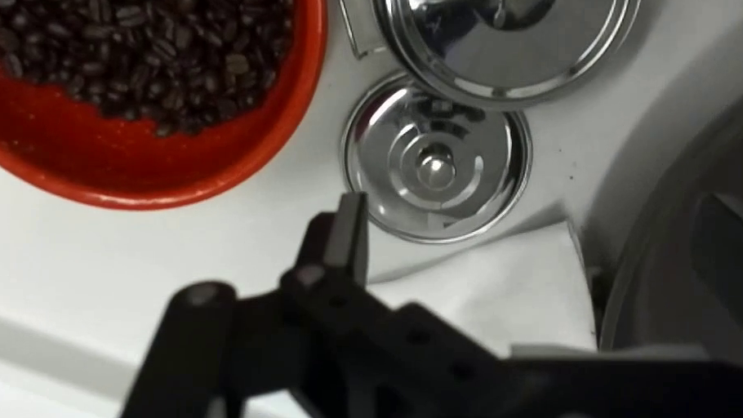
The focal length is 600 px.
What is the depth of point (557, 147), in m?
0.29
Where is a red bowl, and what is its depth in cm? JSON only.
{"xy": [93, 158], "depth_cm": 25.9}
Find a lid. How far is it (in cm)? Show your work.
Location: (434, 152)
Opposite edges: (343, 136), (519, 195)
Size in the image = √((519 - 343)² + (195 - 136)²) = 186 px
Physical size ≈ 8.9 cm
Distance = focal length × physical size / size in the image = 600 × 8.9 / 186 = 28.7 cm
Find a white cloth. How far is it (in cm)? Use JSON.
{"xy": [507, 289], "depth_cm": 28.2}
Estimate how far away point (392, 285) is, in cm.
30.0
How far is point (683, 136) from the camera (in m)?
0.28
